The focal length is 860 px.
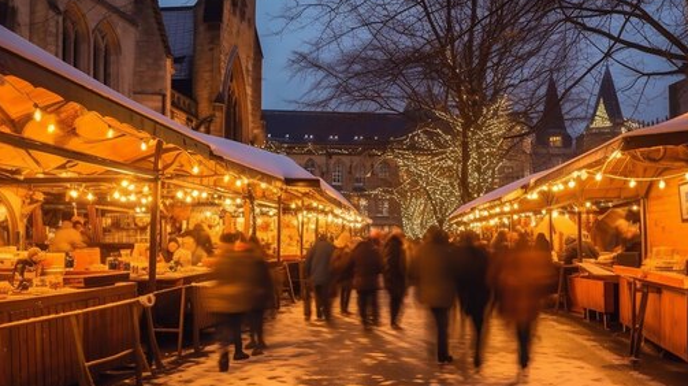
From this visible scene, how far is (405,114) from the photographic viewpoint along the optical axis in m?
36.9

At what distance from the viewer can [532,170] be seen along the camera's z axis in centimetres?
7511

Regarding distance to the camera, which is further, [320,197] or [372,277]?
[320,197]

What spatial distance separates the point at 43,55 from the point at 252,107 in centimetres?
4515

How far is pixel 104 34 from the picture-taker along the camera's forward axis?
107ft

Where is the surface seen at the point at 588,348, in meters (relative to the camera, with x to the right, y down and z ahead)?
(3.65, 2.32, 12.83)

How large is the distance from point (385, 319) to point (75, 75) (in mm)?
11047

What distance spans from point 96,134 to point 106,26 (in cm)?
2280

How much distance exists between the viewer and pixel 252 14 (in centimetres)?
5251

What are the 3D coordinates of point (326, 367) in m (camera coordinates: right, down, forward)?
(-0.22, 2.19, 10.74)

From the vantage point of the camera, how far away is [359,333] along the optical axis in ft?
48.0

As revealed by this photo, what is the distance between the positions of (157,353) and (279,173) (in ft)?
27.3

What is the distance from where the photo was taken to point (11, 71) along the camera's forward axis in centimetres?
629

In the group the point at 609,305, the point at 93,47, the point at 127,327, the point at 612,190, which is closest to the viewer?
the point at 127,327

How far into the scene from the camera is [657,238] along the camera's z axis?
61.6 ft

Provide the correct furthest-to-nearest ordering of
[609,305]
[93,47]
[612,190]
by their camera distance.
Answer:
[93,47], [612,190], [609,305]

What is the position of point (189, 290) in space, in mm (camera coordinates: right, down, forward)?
(-2329, 1473, 12861)

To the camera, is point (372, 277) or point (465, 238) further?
point (372, 277)

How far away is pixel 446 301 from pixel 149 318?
380 cm

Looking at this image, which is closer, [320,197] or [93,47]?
[320,197]

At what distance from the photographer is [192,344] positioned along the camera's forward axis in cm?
1358

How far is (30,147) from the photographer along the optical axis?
7.81 m

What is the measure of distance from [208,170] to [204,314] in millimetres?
2388
